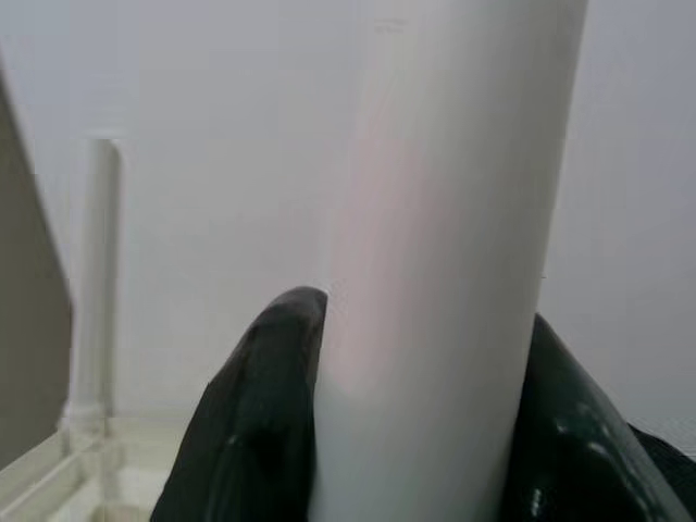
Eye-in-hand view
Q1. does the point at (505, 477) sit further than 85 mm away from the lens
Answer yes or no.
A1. no

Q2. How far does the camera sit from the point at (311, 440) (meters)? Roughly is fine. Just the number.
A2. 0.06

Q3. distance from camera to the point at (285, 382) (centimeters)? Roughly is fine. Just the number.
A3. 6

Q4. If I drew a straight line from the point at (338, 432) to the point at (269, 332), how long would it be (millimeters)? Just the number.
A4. 19

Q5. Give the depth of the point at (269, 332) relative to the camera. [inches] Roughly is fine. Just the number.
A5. 3

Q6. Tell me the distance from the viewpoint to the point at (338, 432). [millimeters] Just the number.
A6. 58

